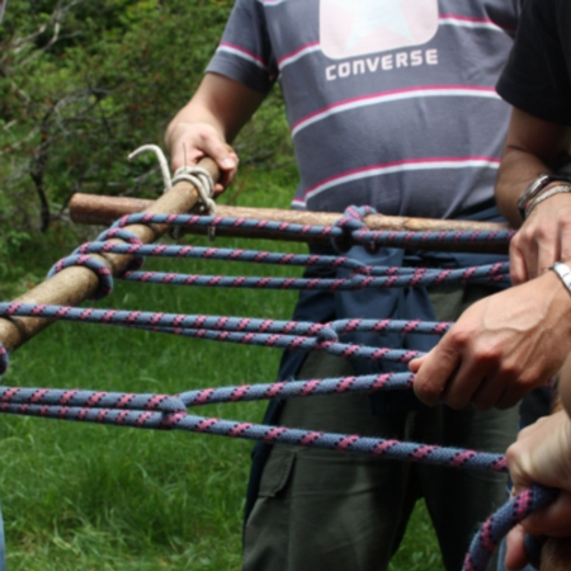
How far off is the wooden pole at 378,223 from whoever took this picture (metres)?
It's roughly 1.98 m from the lens.
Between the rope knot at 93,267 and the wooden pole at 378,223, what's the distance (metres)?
approx 0.39 m
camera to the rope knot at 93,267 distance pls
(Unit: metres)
The camera is 1.79 m from the rope knot at 93,267.
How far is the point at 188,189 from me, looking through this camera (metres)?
2.04 m from the camera.
